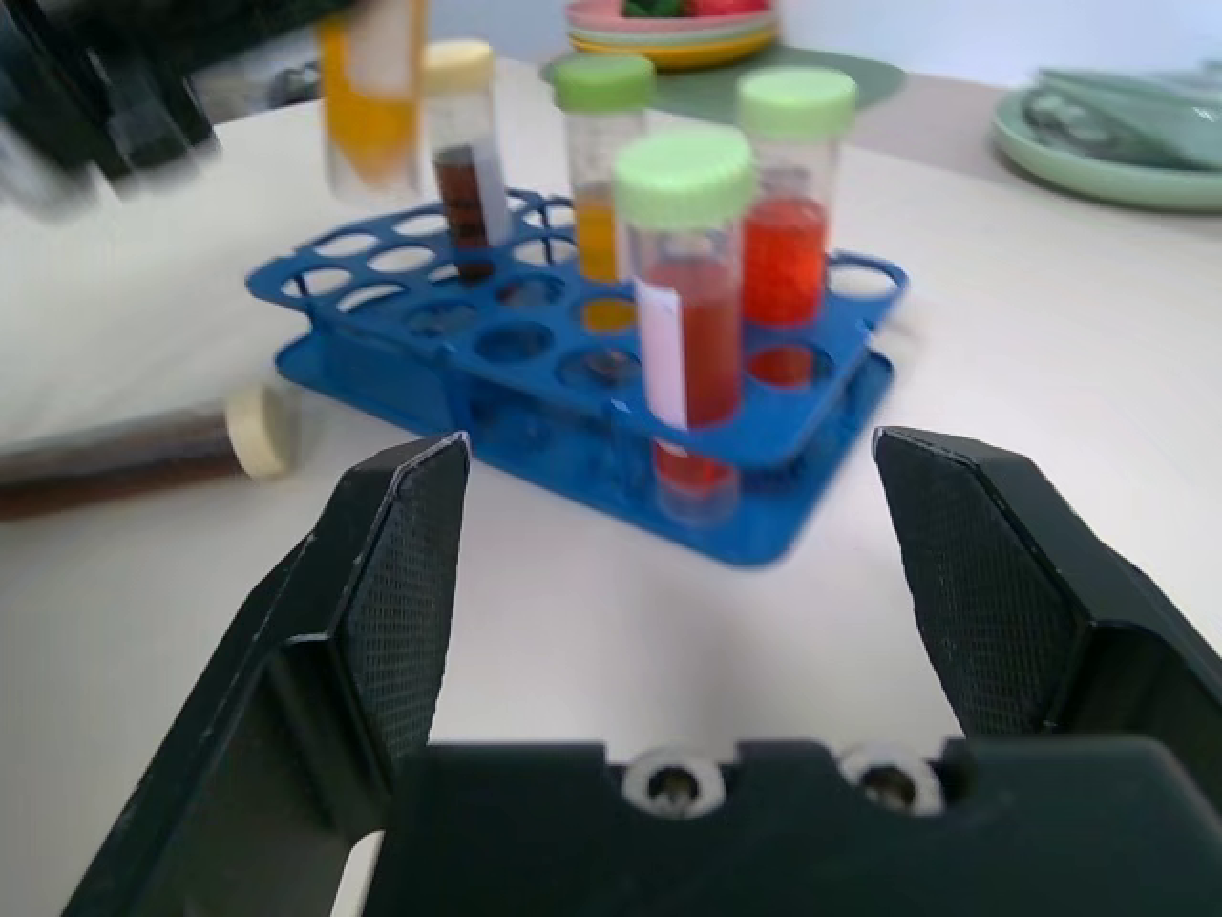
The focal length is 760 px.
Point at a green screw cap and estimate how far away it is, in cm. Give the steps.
Pixel: (596, 85)
Edges: (554, 83), (655, 83)
Apparent span = 655 - 554 = 101 px
Physical span ≈ 3.4 cm
Depth = focal length · physical span / apparent span = 760 · 3.4 / 101 = 25.6 cm
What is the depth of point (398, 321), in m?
0.27
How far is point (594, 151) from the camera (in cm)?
25.2
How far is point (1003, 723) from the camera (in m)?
0.07
